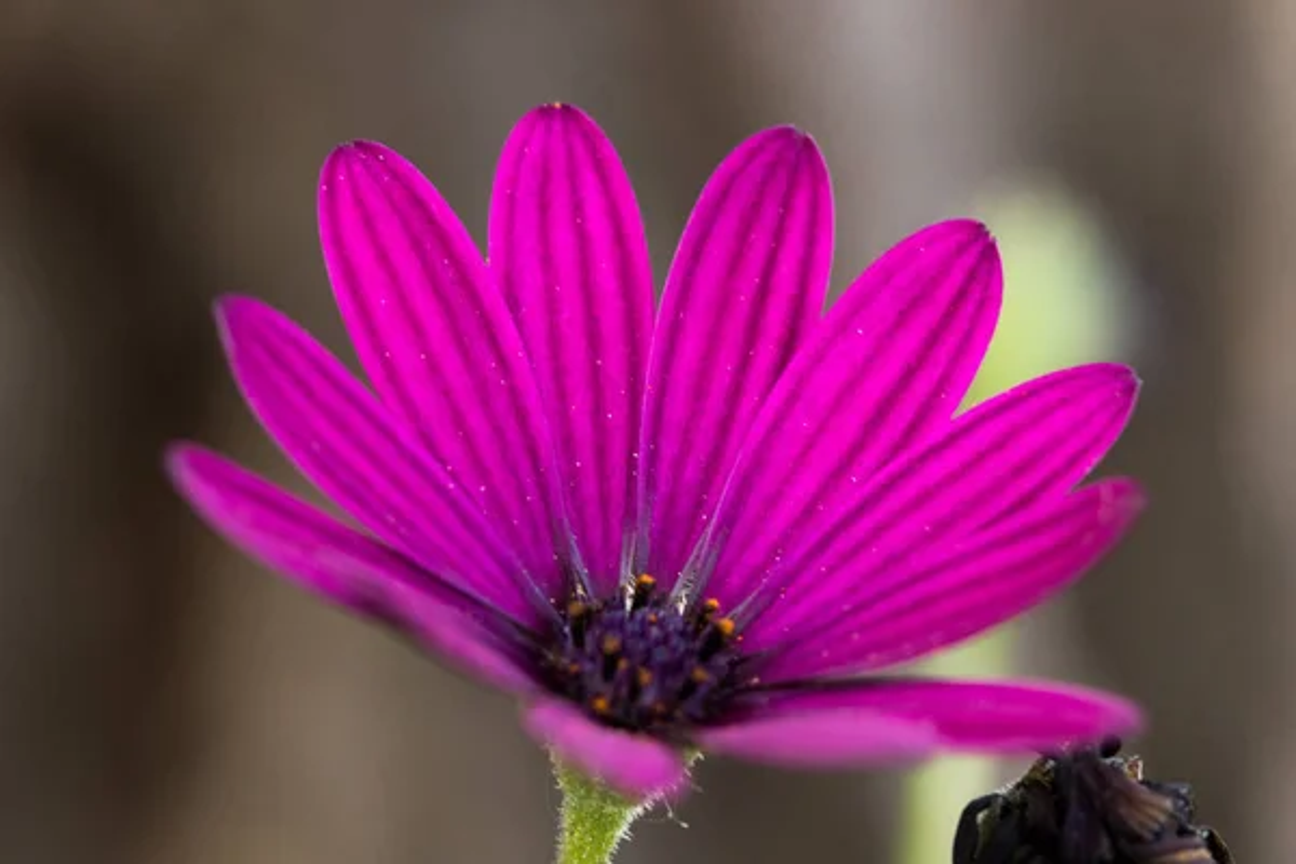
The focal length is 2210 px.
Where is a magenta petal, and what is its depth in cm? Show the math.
Location: (577, 309)
Endpoints: (551, 106), (612, 582)
Span in pixels = √((612 − 551)² + (582 − 106)²) = 480 px
Physical span ≈ 2.9 cm
Distance from the camera = focal length × physical span ÷ span in pixels = 2210 × 2.9 ÷ 480 = 13.4 cm
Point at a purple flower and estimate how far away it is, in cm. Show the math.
Location: (679, 461)
Endpoints: (221, 331), (1085, 564)
Span in pixels = √((1085 − 221)² + (564 − 331)²) = 895 px
Physical span ≈ 5.3 cm
Distance from the camera = focal length × physical span ÷ span in pixels = 2210 × 5.3 ÷ 895 = 13.1 cm
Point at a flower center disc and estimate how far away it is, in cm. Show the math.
Location: (644, 659)
Endpoints: (549, 655), (735, 666)
Span in pixels = √((735 − 549)² + (666 − 655)²) = 186 px
Physical span ≈ 1.2 cm
Distance from the camera = focal length × physical span ÷ span in pixels = 2210 × 1.2 ÷ 186 = 14.3 cm
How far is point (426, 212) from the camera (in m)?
0.130
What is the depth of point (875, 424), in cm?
13.3
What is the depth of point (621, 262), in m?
0.135
